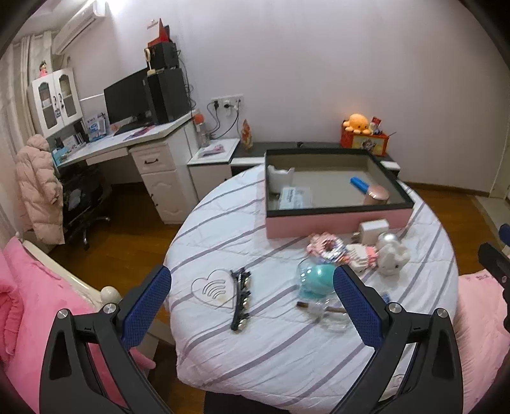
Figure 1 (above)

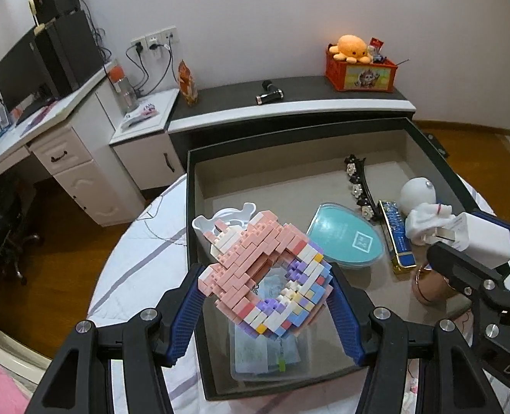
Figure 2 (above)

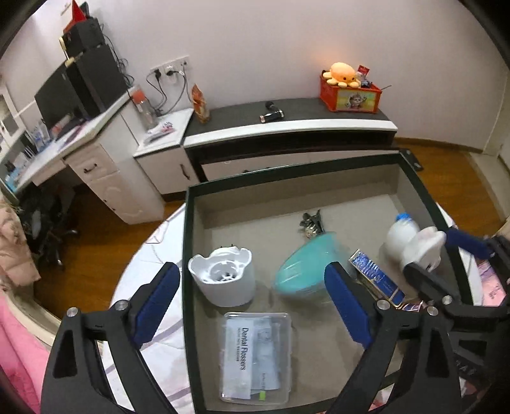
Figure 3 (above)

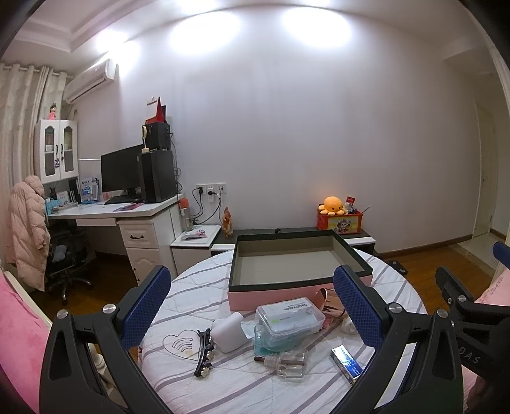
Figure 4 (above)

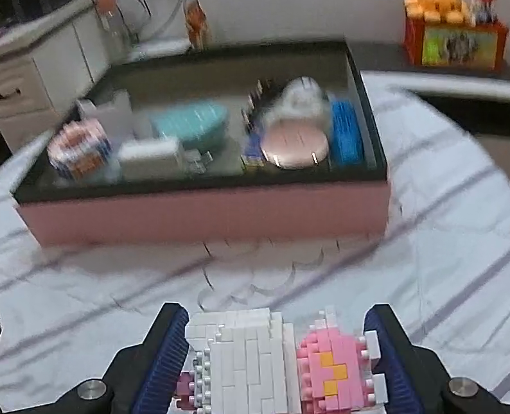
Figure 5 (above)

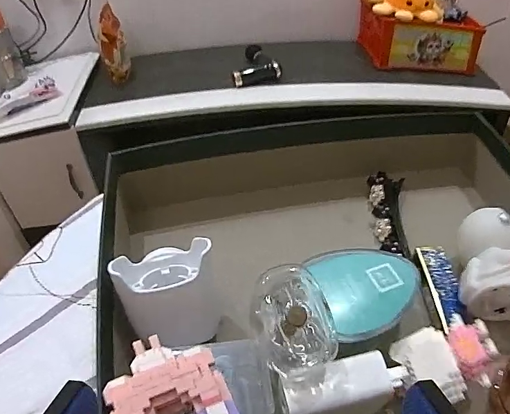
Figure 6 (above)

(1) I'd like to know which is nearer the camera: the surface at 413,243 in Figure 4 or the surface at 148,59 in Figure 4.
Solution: The surface at 148,59 in Figure 4
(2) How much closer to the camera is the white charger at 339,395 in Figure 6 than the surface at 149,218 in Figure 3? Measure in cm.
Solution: 97.6 cm
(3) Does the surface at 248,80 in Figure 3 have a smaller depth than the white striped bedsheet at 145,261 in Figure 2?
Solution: No
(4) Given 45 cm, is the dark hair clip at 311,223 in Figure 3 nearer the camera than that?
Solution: Yes
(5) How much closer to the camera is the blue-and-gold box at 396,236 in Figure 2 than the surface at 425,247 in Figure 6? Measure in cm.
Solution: 7.9 cm
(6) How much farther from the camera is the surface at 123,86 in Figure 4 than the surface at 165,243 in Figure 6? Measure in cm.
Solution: 109.6 cm
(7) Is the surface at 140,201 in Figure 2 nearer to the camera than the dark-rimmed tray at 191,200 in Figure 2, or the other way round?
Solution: The dark-rimmed tray at 191,200 in Figure 2
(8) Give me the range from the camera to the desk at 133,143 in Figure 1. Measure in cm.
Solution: Around 102.2 cm
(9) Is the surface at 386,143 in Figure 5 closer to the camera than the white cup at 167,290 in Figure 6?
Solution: No
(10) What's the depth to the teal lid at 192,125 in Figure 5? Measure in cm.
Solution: Around 33.5 cm
